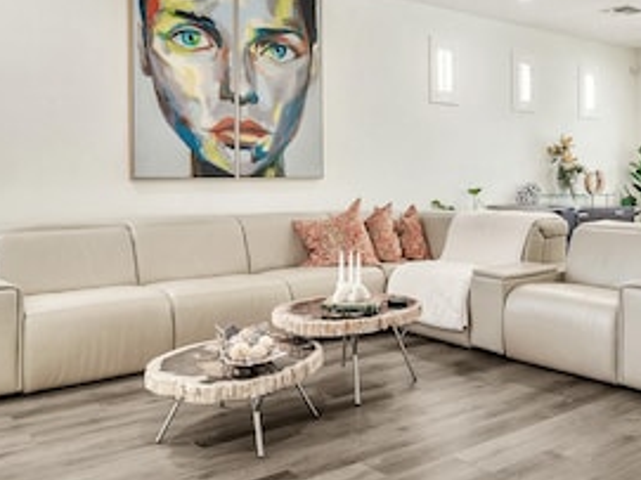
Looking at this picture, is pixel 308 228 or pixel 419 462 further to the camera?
pixel 308 228

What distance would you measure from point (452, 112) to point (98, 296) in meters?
4.17

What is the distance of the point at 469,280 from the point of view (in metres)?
4.74

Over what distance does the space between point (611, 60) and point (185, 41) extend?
596 cm

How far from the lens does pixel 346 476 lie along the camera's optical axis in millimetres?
2862

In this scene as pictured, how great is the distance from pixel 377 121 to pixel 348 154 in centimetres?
47

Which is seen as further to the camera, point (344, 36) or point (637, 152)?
point (637, 152)

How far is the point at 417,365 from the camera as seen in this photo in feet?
14.6

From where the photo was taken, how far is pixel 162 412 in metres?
3.73

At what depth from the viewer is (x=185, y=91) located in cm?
538

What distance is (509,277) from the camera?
4.45 metres

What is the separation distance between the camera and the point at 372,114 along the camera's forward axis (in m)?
6.49

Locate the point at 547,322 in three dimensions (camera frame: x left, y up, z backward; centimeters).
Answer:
(-137, -49, -413)

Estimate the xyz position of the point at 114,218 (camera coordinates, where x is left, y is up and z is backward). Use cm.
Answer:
(145, 18, -524)

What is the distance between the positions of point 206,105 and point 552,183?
4.56 m

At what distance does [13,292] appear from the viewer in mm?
4009

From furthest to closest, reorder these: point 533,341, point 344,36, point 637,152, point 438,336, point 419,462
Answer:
1. point 637,152
2. point 344,36
3. point 438,336
4. point 533,341
5. point 419,462

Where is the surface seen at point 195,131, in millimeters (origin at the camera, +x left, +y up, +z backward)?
(938, 852, -5469)

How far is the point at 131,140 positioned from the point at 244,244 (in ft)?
3.67

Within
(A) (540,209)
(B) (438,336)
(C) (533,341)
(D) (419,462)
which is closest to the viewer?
(D) (419,462)

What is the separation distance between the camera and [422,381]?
409 centimetres

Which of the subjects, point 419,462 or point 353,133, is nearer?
point 419,462

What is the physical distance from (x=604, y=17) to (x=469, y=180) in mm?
2332
